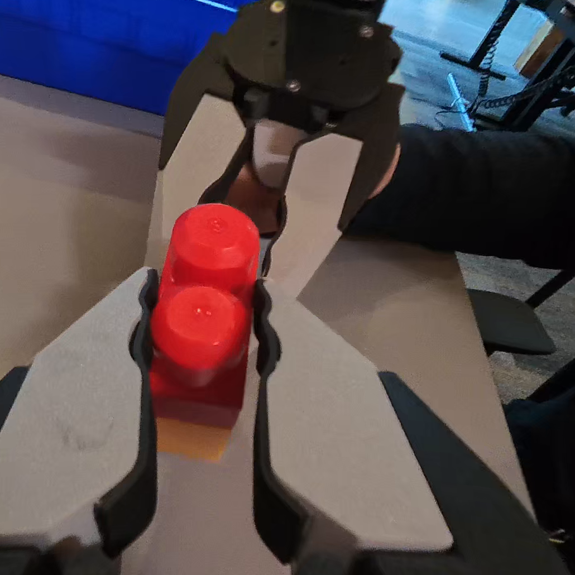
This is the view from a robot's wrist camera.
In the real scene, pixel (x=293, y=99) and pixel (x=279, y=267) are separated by 7.5 centimeters, point to point.
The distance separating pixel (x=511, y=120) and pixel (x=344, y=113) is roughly 336.4 centimeters.
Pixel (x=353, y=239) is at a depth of 39.1 centimeters.
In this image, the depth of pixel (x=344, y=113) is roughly 20.5 centimeters.
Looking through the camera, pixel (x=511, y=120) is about 316.7 centimeters away.
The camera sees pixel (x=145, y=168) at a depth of 35.7 centimeters.
